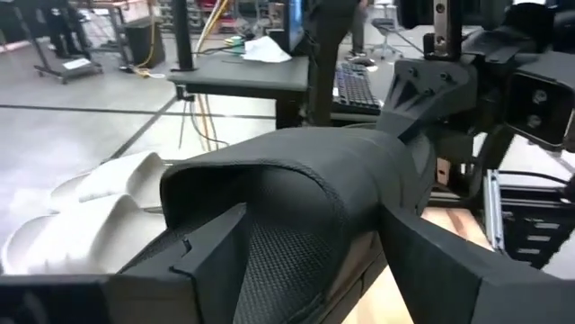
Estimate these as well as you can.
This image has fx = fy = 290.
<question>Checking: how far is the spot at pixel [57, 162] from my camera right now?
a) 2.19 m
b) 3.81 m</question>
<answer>a</answer>
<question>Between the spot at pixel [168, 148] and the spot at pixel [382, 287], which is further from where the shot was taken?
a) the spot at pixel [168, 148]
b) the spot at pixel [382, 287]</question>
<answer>a</answer>
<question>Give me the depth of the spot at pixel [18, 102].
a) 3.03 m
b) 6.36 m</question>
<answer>a</answer>
